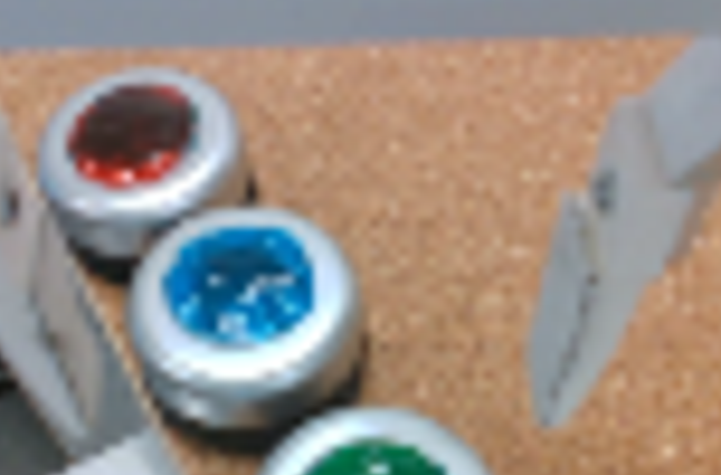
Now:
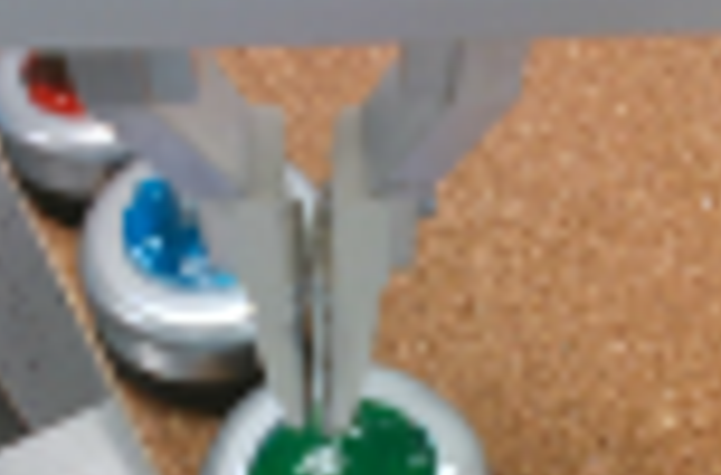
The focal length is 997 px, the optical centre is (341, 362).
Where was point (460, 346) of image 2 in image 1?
[476, 386]
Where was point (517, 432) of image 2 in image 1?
[527, 464]
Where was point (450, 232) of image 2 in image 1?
[461, 278]
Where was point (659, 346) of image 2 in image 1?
[659, 381]
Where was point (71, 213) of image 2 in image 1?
[118, 271]
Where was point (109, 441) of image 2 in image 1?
[148, 471]
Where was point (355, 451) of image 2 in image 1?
out of view
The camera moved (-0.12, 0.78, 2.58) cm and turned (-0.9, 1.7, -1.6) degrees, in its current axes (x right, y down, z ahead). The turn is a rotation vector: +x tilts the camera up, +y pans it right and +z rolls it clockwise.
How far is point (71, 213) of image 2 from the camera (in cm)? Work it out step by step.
Match in image 1: (118, 271)
Lens distortion: small
With the camera's turn undone = (118, 271) rotated by (0.9, -1.7, 1.6) degrees = (89, 248)
Disparity in y = 248 - 213 = 35 px
Pixels from centre = 248 - 362 = -114 px
Depth = (focal length * move down - pixels from centre * move ahead) / disparity = (997 * 0.78 - (-114) * 2.58) / 35 = (777.66 - (-294.12)) / 35 = 1071.78 / 35 = 30.6 cm
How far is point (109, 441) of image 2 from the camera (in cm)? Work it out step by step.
Match in image 1: (148, 471)
Lens distortion: small
With the camera's turn undone = (148, 471) rotated by (0.9, -1.7, 1.6) degrees = (115, 450)
Disparity in y = 450 - 441 = 9 px, too small to triangulate
Depth by eye ≈ 75.8 cm
